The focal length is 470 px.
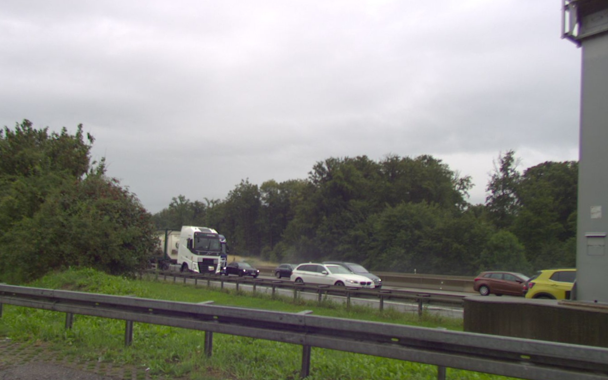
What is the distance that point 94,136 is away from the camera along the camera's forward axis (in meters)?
18.9

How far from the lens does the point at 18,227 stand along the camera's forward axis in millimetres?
13390

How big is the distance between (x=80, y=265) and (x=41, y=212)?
1944 mm

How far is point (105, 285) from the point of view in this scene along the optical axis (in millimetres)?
10228

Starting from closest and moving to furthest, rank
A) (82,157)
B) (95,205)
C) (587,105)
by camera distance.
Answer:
(587,105) < (95,205) < (82,157)

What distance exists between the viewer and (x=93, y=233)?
11.4 m

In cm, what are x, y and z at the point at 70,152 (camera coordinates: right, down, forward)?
(-801, -126, 1536)

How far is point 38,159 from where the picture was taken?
561 inches

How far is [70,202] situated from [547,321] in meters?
11.9

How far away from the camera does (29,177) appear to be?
14522mm

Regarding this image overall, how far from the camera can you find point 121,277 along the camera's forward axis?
40.3ft

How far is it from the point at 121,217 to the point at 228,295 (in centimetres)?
845

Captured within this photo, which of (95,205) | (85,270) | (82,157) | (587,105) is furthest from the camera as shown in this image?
(82,157)

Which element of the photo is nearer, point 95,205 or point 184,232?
point 95,205

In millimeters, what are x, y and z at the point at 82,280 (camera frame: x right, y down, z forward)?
(-5252, 2076, 10461)

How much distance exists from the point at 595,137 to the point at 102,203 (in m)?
11.1

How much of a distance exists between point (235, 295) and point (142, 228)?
735 cm

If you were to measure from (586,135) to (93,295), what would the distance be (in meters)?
9.89

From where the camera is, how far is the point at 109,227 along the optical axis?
1257cm

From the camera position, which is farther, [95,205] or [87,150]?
[87,150]

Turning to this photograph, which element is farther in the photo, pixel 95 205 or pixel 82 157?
pixel 82 157

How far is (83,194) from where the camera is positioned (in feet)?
43.8

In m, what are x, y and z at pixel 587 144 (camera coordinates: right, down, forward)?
(4.85, -0.73, 9.00)
